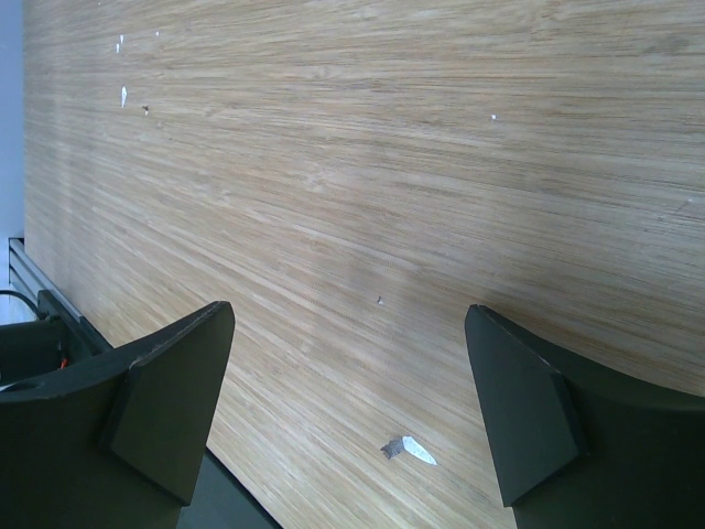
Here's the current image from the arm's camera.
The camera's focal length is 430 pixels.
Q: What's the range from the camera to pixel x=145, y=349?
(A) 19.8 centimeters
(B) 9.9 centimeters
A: B
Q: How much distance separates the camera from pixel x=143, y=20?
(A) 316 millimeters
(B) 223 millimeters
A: A
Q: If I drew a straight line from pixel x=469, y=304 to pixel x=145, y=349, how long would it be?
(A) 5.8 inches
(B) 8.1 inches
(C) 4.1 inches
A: C
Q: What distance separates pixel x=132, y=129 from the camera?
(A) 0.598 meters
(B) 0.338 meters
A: B
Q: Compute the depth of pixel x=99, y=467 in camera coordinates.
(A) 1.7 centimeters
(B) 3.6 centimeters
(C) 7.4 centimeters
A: C
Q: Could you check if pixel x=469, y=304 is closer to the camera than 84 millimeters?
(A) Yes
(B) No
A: B
